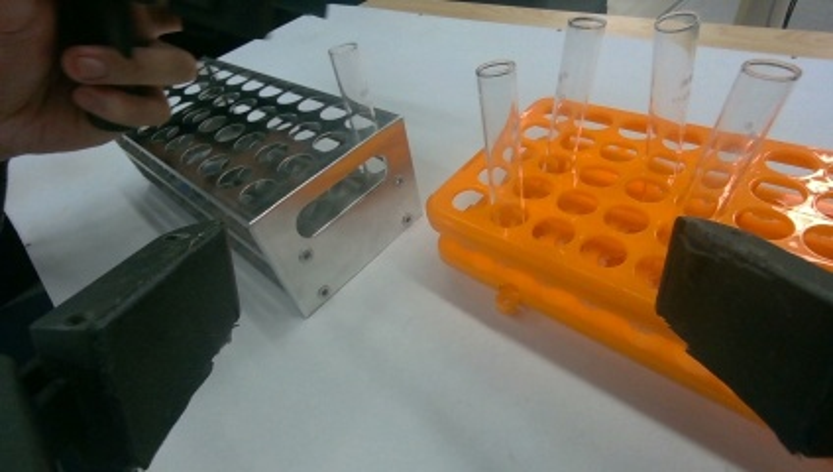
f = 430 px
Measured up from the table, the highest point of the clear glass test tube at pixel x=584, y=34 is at 11.5 centimetres.
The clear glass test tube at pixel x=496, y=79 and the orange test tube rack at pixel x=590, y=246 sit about 8.0 centimetres from each other.
